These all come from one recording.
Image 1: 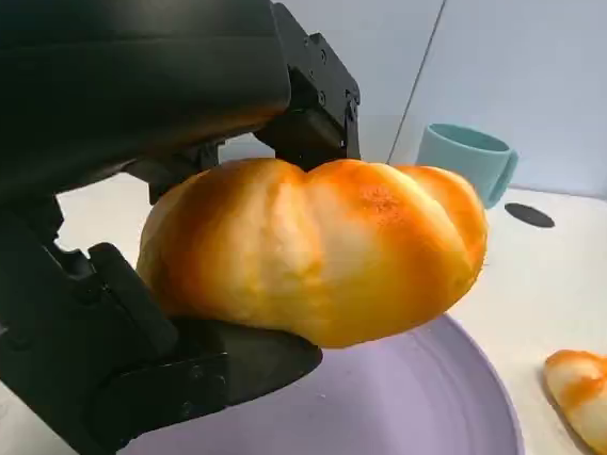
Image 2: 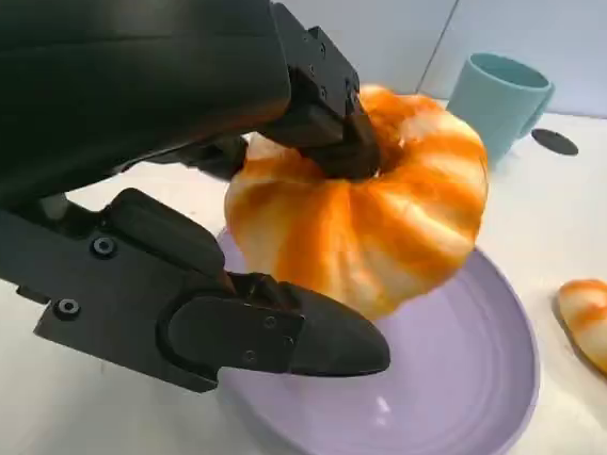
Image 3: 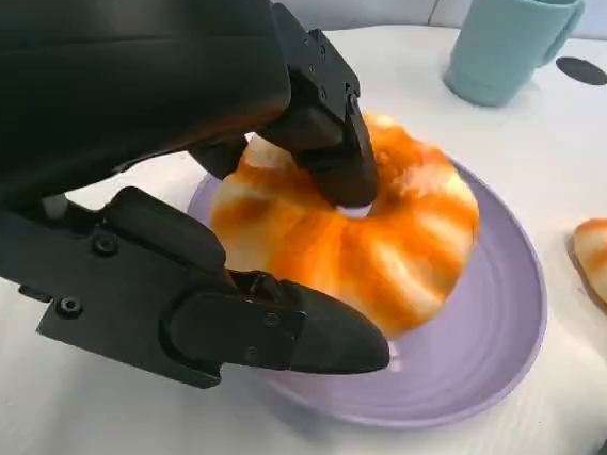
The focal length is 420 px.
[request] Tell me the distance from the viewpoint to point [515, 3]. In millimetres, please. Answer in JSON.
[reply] {"value_mm": 324}
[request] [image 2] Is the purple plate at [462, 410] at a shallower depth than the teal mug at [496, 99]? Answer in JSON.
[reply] {"value": true}
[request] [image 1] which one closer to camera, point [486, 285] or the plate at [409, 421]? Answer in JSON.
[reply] {"value": "plate at [409, 421]"}
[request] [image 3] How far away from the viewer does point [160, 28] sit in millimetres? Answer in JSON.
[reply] {"value_mm": 61}
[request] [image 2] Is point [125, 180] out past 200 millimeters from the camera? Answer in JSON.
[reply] {"value": true}
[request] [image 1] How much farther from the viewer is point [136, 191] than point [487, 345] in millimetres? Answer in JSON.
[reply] {"value_mm": 83}
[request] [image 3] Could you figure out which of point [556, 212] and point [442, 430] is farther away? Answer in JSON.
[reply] {"value": "point [556, 212]"}
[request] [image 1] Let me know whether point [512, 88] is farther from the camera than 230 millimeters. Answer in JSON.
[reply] {"value": true}
